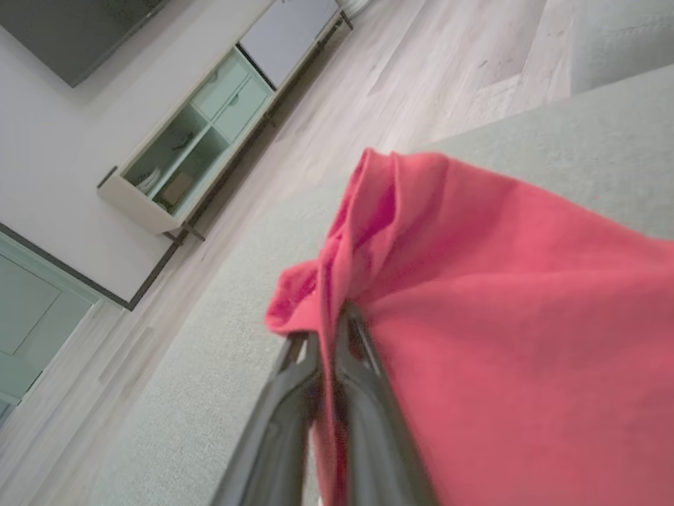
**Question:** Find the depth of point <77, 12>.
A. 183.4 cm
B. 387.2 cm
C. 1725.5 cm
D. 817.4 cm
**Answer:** A

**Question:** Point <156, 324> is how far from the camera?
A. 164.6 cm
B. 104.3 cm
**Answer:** A

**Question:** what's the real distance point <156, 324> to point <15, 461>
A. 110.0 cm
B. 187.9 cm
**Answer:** A

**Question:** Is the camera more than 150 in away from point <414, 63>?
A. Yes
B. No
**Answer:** B

